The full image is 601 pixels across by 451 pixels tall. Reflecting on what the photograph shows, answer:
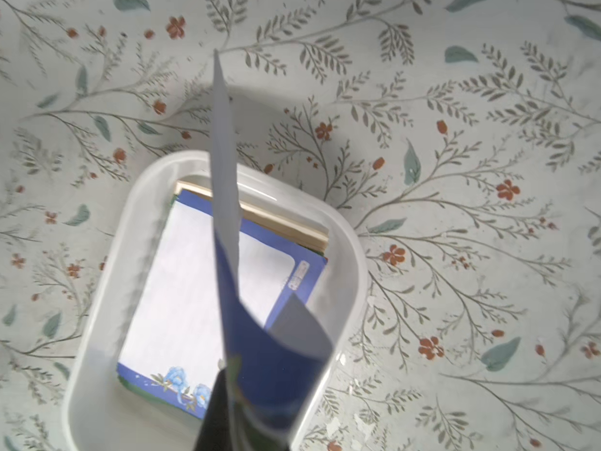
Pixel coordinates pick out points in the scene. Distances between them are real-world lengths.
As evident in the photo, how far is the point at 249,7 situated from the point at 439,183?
0.197m

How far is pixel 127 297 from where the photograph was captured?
251 mm

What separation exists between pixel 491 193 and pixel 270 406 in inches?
9.74

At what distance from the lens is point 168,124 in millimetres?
257

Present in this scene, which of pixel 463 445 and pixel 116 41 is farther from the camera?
pixel 463 445

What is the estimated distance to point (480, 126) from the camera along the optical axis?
10.44 inches

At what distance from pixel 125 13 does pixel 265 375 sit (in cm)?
27.8

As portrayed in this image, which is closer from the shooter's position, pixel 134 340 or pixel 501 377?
pixel 134 340

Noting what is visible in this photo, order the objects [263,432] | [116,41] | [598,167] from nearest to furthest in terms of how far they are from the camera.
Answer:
[263,432]
[116,41]
[598,167]

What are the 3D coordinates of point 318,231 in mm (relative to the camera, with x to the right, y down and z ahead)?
(12, 4, 261)

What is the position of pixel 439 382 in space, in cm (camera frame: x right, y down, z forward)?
(11.0, 11.9, 29.9)

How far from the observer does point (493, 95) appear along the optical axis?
26.1 cm

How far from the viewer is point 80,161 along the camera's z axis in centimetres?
25.8

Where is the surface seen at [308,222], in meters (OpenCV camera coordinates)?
(0.004, -0.003, 0.258)

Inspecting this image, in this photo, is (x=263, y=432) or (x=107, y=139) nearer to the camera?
(x=263, y=432)

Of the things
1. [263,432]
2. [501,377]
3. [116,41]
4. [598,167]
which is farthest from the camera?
[501,377]

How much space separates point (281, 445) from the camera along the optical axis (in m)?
0.071

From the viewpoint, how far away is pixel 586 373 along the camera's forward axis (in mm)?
298

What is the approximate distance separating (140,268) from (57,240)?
0.306ft

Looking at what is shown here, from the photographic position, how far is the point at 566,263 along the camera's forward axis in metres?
0.284

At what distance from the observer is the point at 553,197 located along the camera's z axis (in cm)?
27.5

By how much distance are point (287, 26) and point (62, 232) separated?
25.8 cm

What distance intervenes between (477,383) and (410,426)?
0.207 ft
